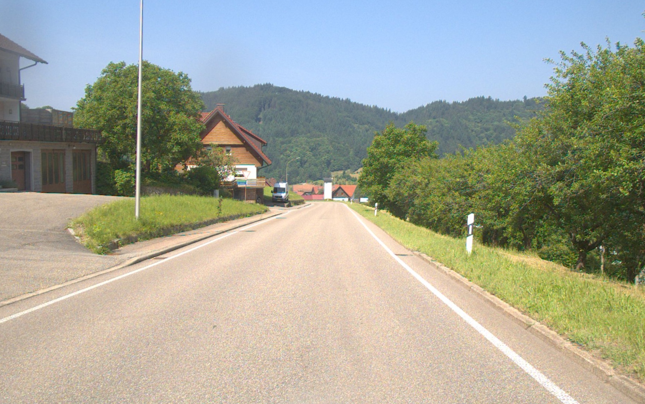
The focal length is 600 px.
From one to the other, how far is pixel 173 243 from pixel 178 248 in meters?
0.54

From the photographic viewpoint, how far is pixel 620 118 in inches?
463

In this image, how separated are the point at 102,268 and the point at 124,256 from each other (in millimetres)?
2140

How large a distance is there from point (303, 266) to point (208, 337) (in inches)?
277

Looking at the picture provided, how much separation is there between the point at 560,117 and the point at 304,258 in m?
7.32

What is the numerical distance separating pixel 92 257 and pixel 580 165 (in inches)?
437

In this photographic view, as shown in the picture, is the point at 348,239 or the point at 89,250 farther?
the point at 348,239

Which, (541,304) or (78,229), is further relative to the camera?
(78,229)

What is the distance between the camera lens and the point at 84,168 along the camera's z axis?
174 feet

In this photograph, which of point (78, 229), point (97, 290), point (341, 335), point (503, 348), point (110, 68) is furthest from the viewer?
point (110, 68)

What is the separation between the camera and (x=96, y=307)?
8555 millimetres

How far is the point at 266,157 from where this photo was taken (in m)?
76.1

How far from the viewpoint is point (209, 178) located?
197ft

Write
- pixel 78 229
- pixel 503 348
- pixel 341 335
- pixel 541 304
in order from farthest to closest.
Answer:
pixel 78 229
pixel 541 304
pixel 341 335
pixel 503 348

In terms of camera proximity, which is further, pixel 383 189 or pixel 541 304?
pixel 383 189

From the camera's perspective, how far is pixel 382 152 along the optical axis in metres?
56.1

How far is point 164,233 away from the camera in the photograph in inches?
875

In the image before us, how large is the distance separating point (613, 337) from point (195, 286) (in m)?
6.73

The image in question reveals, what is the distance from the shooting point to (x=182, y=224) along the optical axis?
25224 millimetres

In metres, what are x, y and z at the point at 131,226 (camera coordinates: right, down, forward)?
(-6.16, 0.74, 19.54)

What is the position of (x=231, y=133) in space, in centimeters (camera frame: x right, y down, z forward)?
(-1149, -820, 7623)

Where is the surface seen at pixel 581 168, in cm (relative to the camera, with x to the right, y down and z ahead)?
(517, -65, 1206)

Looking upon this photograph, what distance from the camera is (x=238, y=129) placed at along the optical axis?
75399 mm
